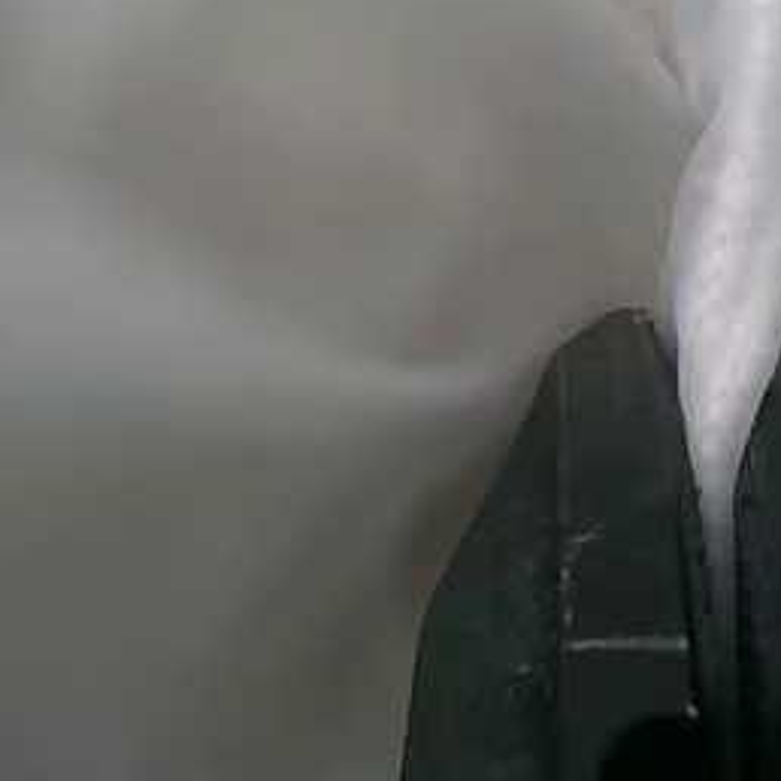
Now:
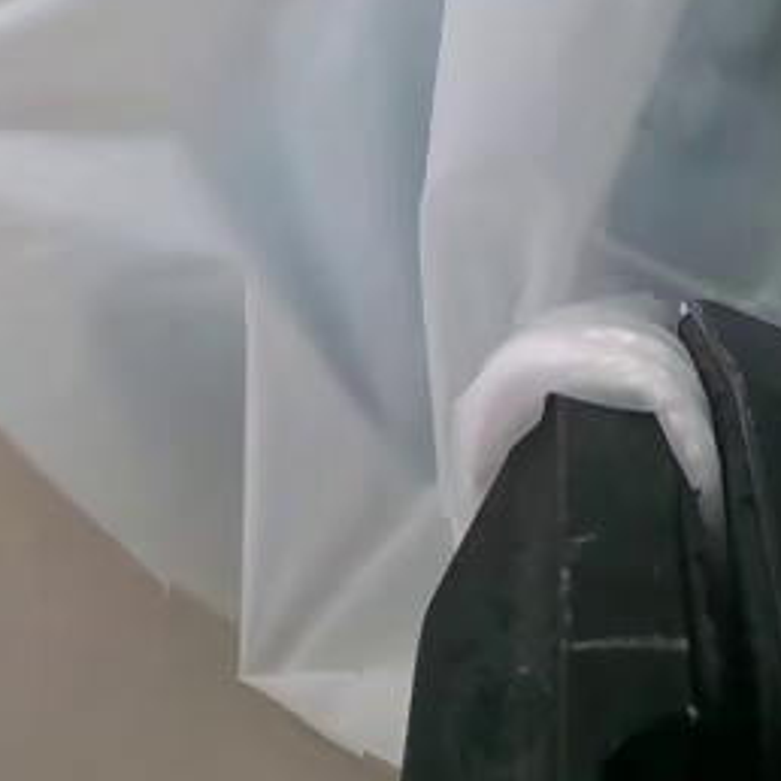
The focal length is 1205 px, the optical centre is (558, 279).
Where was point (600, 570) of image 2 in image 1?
on the gripper
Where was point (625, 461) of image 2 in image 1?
on the gripper
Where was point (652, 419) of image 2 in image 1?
moved
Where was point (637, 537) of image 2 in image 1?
on the gripper
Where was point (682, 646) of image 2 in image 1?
on the gripper
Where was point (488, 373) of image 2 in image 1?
moved
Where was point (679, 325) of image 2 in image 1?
moved
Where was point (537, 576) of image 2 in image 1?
on the gripper
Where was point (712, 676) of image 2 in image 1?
on the gripper
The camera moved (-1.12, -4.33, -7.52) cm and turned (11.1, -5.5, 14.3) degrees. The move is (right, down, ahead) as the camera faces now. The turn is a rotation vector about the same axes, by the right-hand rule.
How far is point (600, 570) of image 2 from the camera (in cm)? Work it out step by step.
In image 1: it moves with the camera, so can't triangulate
Depth by eye ≈ 6.3 cm
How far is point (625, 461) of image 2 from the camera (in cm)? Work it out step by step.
In image 1: it moves with the camera, so can't triangulate
Depth by eye ≈ 7.0 cm
